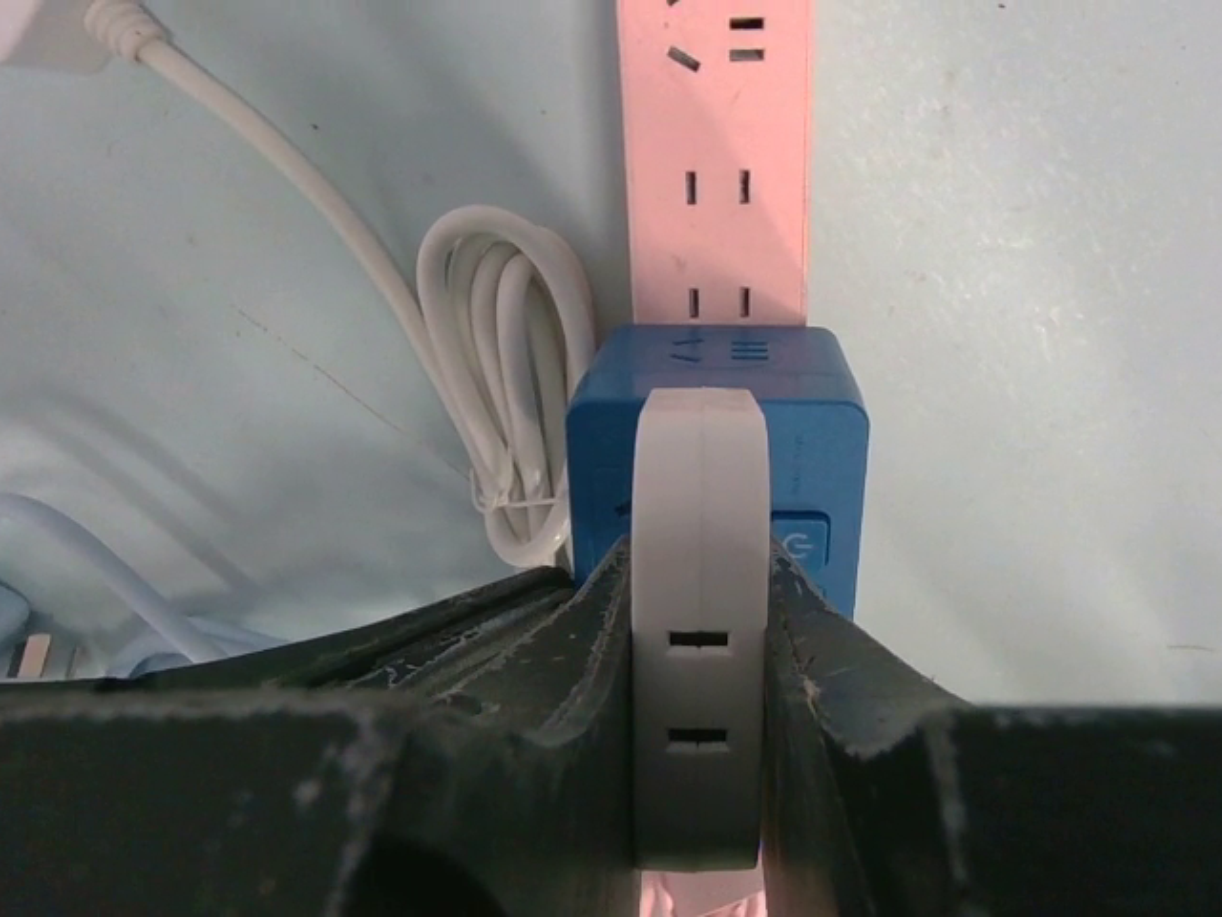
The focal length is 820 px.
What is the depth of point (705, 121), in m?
0.191
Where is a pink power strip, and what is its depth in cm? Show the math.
Position in the image: (711, 56)
Endpoints: (627, 162), (806, 162)
Size in the image = 806 − 627 = 179 px
Real size ≈ 4.3 cm
Depth = focal length × real size ÷ size in the image = 820 × 4.3 ÷ 179 = 19.7 cm
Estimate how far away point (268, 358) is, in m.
0.243
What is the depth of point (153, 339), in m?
0.241
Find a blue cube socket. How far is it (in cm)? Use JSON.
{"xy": [783, 363], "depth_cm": 17.8}
